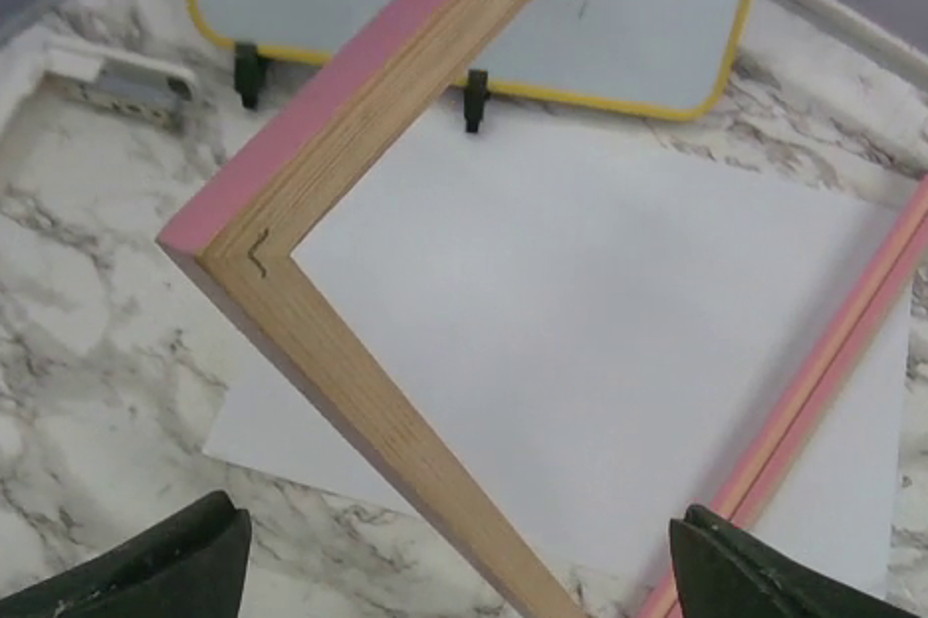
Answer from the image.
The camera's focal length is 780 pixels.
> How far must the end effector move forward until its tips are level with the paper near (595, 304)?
That'd be 29.2cm.
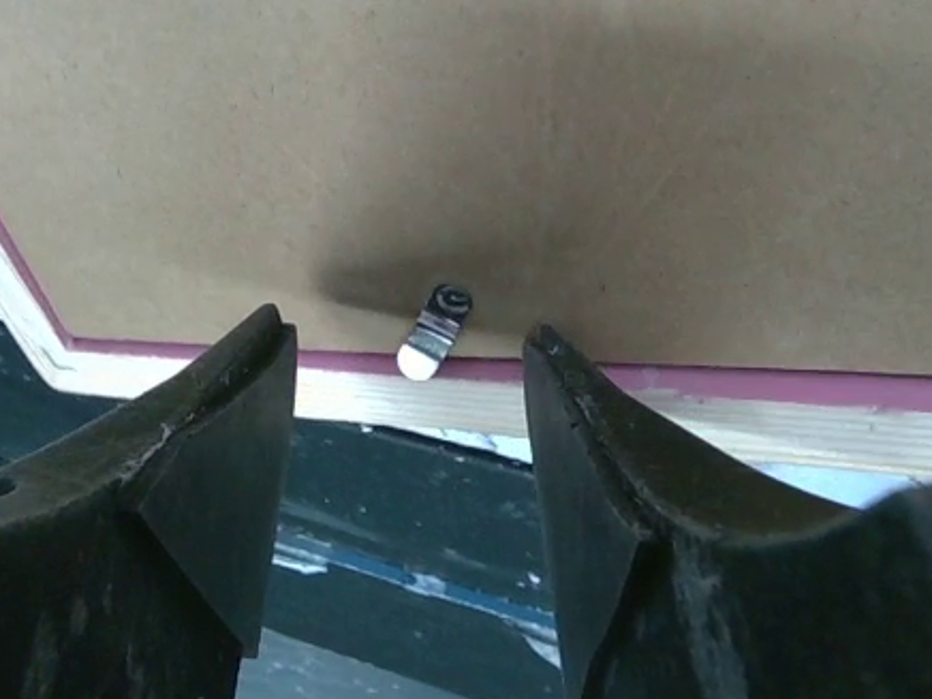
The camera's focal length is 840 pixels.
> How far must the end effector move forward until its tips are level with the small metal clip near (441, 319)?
That'd be 1.3cm.
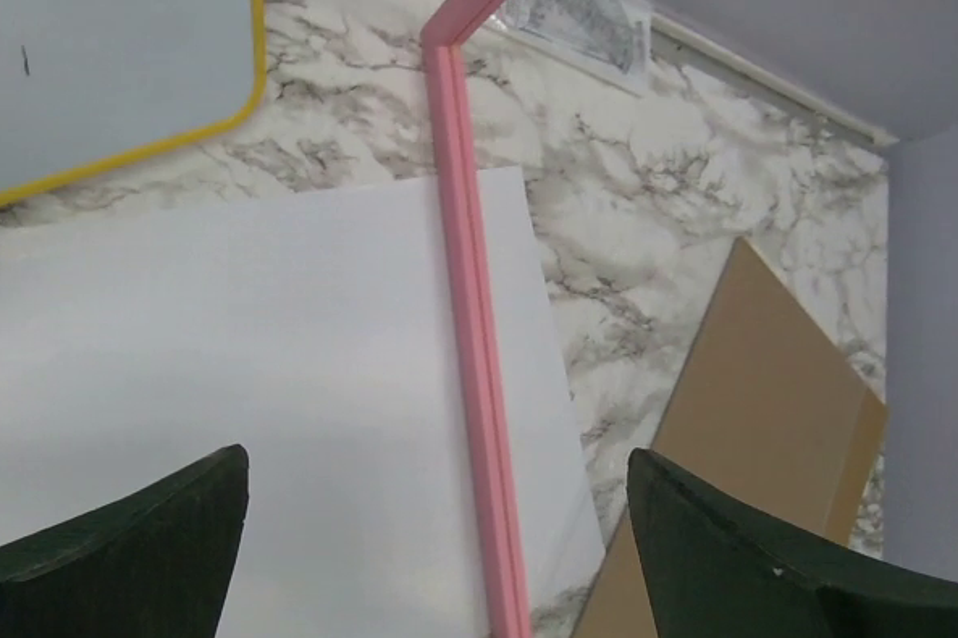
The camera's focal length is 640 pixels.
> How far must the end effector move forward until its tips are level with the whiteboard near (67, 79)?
That'd be 18.1cm.
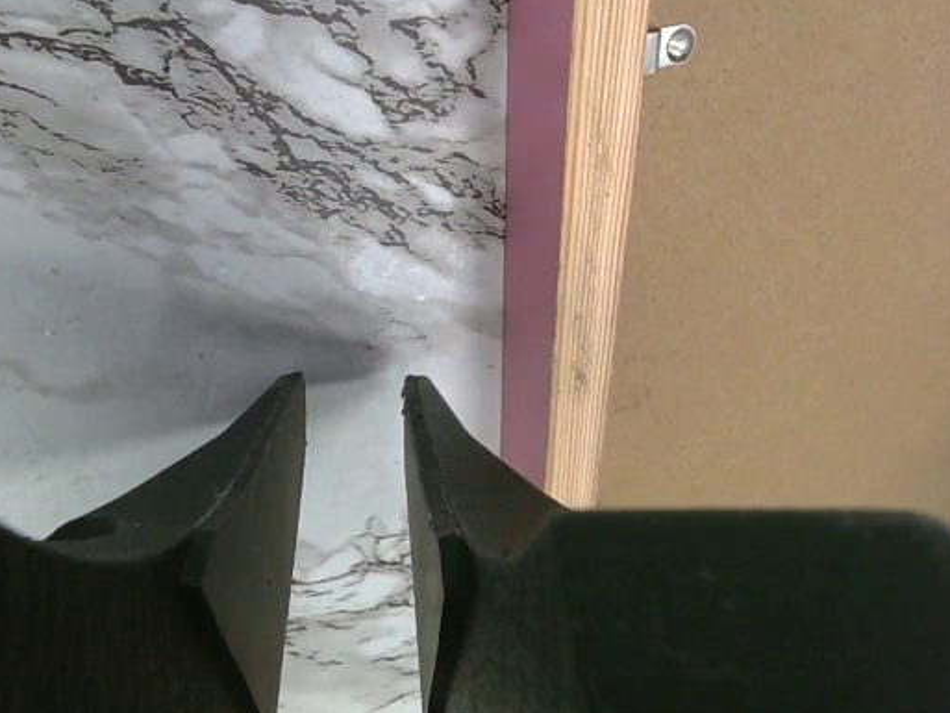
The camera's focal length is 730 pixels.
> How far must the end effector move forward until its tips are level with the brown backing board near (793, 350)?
That'd be 3.7cm.
